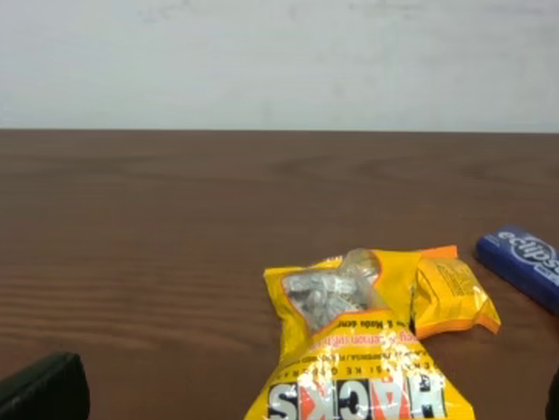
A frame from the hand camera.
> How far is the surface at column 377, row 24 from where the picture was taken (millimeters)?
543mm
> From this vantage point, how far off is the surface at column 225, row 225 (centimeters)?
44.3cm
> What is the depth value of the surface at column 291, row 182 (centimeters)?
50.5cm
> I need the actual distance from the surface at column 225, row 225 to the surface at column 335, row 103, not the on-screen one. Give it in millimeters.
236mm
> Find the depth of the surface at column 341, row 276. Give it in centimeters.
30.8cm
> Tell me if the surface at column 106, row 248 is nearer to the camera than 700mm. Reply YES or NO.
YES
